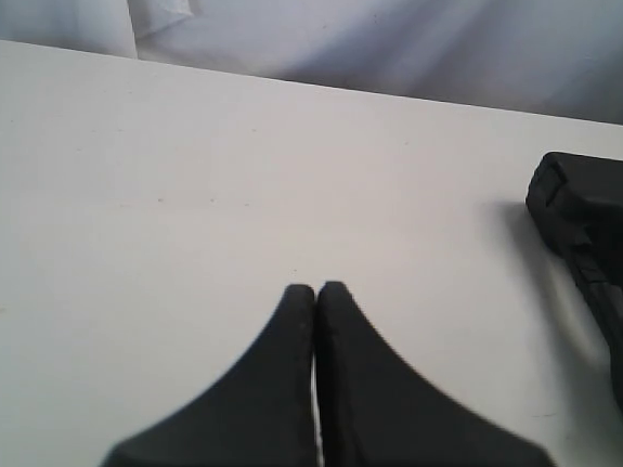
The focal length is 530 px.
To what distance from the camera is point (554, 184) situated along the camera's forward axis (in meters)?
0.432

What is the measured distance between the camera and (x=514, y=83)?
0.852 meters

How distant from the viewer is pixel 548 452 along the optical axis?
11.88 inches

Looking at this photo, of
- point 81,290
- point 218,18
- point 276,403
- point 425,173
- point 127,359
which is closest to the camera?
point 276,403

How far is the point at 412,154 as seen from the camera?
557 mm

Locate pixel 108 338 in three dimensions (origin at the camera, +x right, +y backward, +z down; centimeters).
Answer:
(-12.5, -33.5, 6.4)

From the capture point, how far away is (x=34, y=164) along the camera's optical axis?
478 millimetres

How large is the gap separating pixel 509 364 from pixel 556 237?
127 millimetres

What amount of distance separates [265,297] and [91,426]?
13.1 cm

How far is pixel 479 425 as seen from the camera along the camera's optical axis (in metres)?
0.065

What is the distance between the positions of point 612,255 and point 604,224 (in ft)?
0.080

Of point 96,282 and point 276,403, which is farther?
point 96,282

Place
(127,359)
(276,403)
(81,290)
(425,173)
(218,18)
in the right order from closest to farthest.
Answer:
(276,403)
(127,359)
(81,290)
(425,173)
(218,18)

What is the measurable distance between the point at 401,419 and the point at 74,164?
0.483 metres

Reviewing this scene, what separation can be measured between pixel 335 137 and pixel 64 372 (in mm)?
358

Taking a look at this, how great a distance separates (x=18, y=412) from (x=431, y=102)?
55.5 centimetres

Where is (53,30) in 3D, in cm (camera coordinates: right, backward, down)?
(-39.4, -80.6, -31.0)

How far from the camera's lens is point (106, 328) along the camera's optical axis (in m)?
0.341

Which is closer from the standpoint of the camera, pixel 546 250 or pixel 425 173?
pixel 546 250

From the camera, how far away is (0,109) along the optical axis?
0.551 meters

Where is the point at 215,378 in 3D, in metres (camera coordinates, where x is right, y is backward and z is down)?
(-0.056, -0.319, 0.084)

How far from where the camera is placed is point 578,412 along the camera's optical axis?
323 mm

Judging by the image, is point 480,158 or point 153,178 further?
point 480,158
